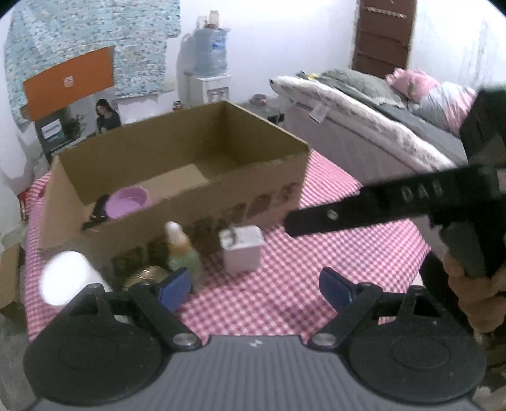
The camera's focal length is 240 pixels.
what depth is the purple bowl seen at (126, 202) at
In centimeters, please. 34.6
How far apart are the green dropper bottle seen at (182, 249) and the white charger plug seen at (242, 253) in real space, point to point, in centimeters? 6.9
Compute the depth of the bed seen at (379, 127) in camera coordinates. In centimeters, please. 54.5
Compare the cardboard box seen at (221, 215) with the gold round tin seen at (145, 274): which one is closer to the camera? gold round tin
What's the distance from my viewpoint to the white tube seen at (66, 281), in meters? 0.135
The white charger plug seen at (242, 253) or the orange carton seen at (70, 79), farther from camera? orange carton
